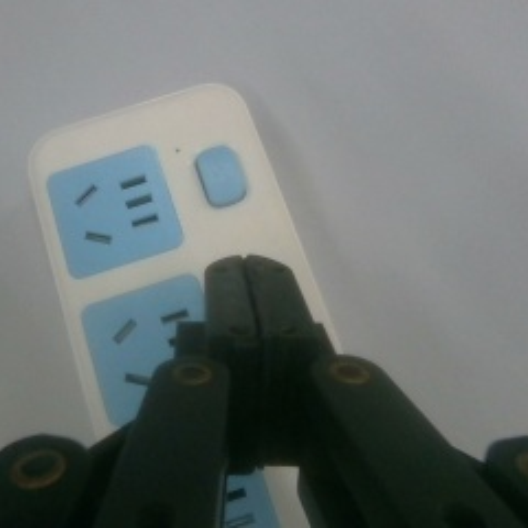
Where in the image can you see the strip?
x=67, y=141
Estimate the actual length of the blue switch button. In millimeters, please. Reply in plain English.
Roughly 19 mm.
